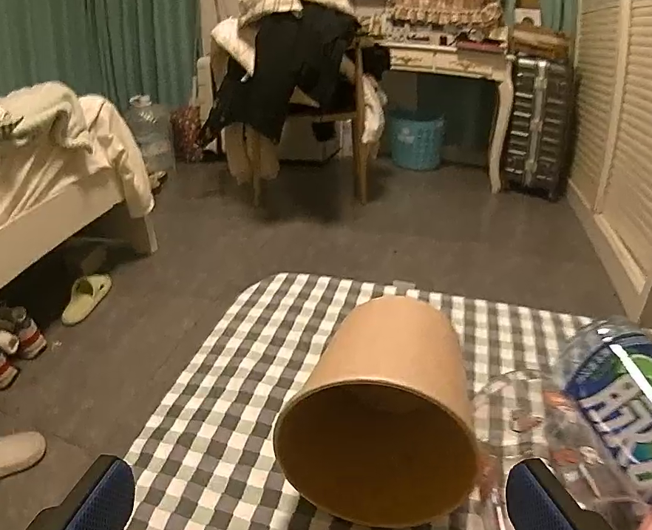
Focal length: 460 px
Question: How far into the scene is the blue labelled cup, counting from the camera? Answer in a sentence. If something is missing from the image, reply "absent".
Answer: Relative to the camera, the blue labelled cup sits at a depth of 7.0 inches.

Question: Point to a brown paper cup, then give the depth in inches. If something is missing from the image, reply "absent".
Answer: (379, 417), 9.2 inches

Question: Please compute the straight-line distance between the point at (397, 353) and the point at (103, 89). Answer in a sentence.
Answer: A straight line from the point at (397, 353) to the point at (103, 89) would be 142.1 inches long.

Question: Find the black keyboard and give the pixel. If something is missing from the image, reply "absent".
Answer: absent

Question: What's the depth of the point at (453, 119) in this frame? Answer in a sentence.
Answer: The camera's distance to the point at (453, 119) comes out to 92.5 inches.

